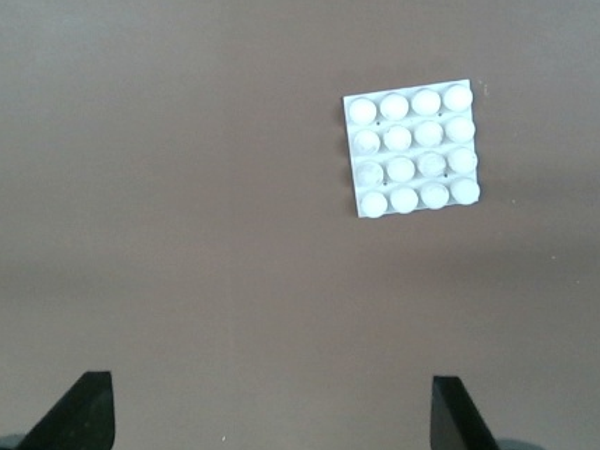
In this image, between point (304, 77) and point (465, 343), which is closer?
point (304, 77)

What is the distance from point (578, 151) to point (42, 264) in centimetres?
57.8

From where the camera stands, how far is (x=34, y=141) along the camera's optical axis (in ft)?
1.819

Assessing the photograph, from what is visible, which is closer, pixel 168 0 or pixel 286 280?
pixel 168 0

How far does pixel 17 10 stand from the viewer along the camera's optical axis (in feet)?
1.704

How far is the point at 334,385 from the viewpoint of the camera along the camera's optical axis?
24.49 inches

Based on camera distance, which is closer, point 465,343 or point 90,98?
point 90,98

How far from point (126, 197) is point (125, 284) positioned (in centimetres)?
9.6

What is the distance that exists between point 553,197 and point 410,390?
0.265m

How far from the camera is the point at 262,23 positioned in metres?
0.519

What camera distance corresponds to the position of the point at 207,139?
0.550m

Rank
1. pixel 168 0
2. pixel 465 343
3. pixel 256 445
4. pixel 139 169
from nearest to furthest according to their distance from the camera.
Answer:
pixel 168 0, pixel 139 169, pixel 465 343, pixel 256 445

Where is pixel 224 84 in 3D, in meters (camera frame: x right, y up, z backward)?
(-0.075, 0.141, -0.535)

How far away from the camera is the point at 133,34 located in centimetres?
52.3

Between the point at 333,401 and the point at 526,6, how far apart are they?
469mm

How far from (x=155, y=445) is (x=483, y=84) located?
54.2cm

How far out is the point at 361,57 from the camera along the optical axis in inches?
20.74

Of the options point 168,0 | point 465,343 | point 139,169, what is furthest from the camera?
point 465,343

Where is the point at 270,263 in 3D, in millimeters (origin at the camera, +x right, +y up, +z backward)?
(-31, -40, -585)

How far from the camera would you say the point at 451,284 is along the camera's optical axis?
1.930 ft

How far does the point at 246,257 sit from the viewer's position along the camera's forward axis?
58.4cm

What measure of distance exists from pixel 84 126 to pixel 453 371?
0.477 meters

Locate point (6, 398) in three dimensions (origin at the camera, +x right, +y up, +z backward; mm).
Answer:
(-334, -197, -634)
